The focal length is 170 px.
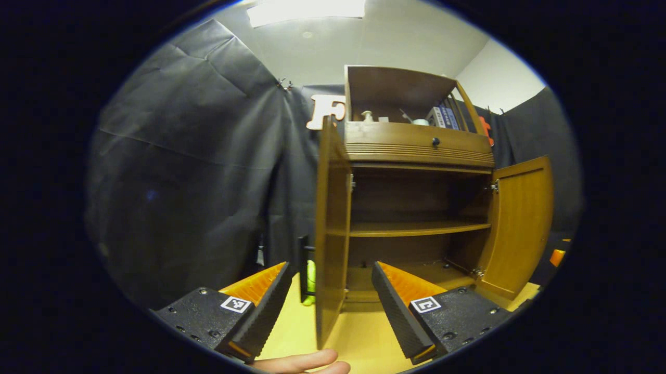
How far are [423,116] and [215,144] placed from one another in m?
0.945

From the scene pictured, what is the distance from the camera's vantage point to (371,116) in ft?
2.092

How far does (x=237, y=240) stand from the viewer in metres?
0.519

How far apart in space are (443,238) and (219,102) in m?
1.172

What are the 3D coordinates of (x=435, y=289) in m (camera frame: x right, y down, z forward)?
(0.072, 0.078, 0.079)

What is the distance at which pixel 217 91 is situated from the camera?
383 mm

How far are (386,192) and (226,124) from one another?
72.7cm

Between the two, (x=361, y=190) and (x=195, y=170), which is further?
(x=361, y=190)

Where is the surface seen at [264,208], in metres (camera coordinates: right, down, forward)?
(-0.289, 0.090, 0.669)

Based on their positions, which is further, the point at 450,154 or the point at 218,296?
the point at 450,154

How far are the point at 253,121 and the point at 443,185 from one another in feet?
2.989

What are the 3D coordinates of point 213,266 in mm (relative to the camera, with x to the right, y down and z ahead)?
(-407, 300, 405)

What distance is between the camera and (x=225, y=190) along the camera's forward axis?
19.00 inches

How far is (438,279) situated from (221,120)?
1.065m

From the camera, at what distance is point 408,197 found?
0.697 m

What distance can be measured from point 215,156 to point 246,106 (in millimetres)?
293

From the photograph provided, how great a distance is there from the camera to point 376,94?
2.170 ft

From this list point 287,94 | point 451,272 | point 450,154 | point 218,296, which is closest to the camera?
point 218,296

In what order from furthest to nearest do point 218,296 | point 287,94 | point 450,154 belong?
point 287,94, point 450,154, point 218,296

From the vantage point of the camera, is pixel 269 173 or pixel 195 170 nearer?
pixel 195 170

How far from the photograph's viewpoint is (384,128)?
0.368m

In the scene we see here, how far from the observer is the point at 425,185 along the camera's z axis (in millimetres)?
676

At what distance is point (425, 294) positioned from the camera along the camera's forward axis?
3.01 inches
